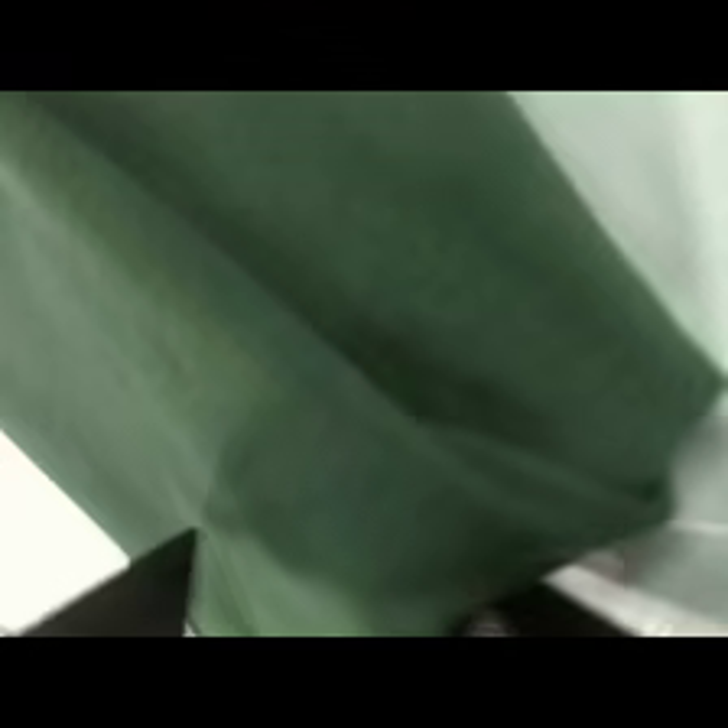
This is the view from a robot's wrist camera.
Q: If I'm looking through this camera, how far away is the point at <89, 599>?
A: 14cm
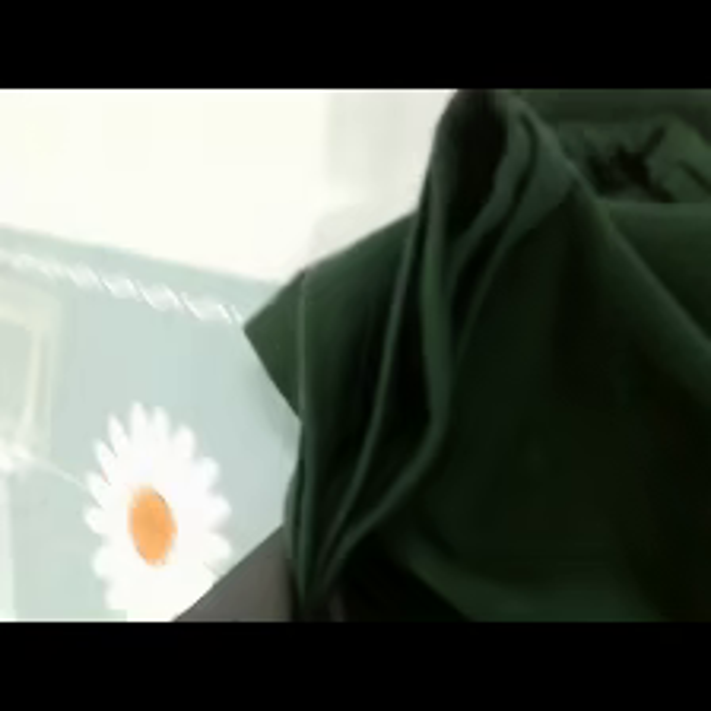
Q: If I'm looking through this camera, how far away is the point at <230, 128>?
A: 31cm
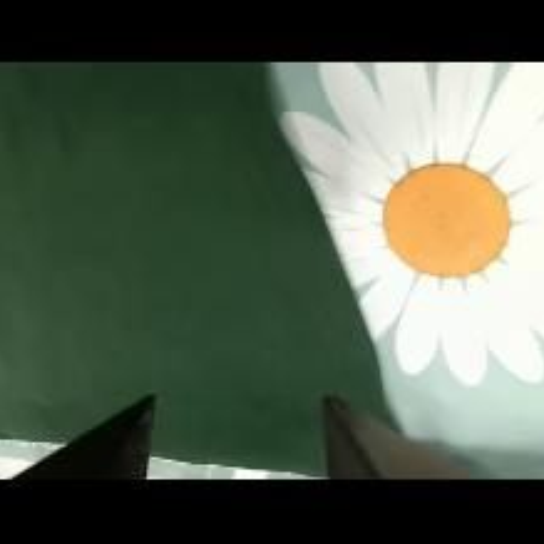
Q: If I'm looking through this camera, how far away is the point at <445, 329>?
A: 21cm
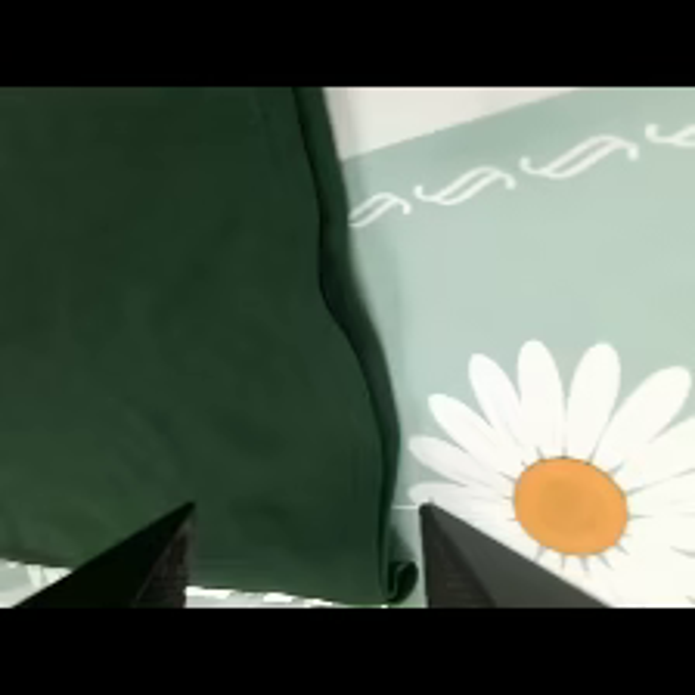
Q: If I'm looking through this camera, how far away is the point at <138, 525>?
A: 39cm
